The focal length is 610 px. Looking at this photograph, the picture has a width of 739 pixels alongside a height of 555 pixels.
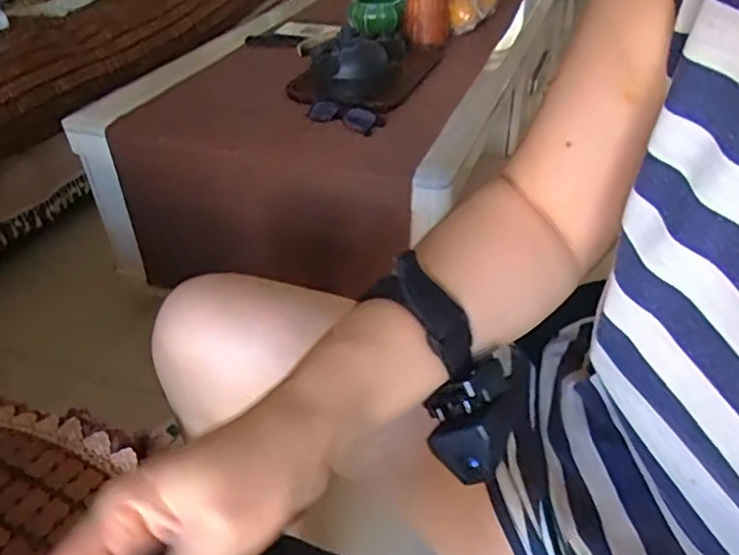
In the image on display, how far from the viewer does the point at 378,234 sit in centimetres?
92.5

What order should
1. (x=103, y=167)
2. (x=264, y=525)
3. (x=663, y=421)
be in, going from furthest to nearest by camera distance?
(x=103, y=167), (x=663, y=421), (x=264, y=525)

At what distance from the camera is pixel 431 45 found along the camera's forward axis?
1147 millimetres

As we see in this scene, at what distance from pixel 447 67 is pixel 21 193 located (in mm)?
932

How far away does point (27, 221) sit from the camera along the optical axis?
1319mm

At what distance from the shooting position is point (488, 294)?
339 millimetres

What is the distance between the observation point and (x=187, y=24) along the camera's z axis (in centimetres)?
165.3

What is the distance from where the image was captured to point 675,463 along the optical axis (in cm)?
30.2

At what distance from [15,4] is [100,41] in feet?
1.08

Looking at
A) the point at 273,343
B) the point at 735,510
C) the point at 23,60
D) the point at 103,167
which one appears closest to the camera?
the point at 735,510

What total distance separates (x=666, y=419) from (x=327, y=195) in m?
0.64

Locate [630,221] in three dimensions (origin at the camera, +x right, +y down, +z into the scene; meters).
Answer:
(0.122, -0.026, 0.287)

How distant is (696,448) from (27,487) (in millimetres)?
438

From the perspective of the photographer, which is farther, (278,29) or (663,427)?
(278,29)

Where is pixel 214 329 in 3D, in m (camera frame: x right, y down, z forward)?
(-0.123, 0.042, 0.488)

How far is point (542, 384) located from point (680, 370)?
8.18 inches

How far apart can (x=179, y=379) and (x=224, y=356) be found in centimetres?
4.3

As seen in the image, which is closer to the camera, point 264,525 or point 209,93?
point 264,525

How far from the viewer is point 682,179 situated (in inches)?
10.11

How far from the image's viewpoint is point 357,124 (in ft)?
2.95

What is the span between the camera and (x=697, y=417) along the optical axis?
283 mm

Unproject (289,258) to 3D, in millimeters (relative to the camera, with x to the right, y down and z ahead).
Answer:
(-117, -29, 901)
